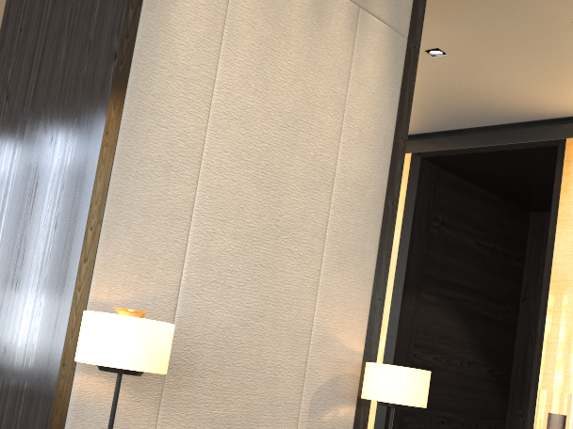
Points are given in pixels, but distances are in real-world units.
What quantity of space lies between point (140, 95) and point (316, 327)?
64.9 inches

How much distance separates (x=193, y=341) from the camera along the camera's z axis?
13.3ft

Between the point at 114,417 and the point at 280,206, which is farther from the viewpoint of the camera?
the point at 280,206

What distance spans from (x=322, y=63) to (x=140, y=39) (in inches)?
48.3

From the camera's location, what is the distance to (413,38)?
17.6ft

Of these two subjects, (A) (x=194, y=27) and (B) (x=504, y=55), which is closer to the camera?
(A) (x=194, y=27)

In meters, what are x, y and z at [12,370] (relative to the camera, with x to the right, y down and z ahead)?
(-1.24, 0.71, 3.80)

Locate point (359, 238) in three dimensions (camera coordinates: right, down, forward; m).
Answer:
(0.44, 0.14, 4.97)

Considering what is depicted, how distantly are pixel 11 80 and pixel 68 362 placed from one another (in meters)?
1.70

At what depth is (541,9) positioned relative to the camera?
6835mm

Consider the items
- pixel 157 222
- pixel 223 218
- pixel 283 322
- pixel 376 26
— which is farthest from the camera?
pixel 376 26

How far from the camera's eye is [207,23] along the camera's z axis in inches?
165

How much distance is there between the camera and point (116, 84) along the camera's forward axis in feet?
12.4

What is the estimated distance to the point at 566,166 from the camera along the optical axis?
905 cm

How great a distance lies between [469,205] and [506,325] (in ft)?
6.49

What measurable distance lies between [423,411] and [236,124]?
7191 mm

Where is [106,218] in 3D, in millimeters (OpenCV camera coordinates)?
(-801, 21, 3749)

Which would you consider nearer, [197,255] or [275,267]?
[197,255]

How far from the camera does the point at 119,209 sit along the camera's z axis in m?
3.80

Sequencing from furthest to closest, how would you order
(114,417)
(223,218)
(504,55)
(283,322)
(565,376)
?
(565,376) → (504,55) → (283,322) → (223,218) → (114,417)

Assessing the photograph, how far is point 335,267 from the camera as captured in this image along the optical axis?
4814mm

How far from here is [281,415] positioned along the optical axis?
4470mm

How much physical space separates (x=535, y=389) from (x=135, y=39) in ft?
21.0
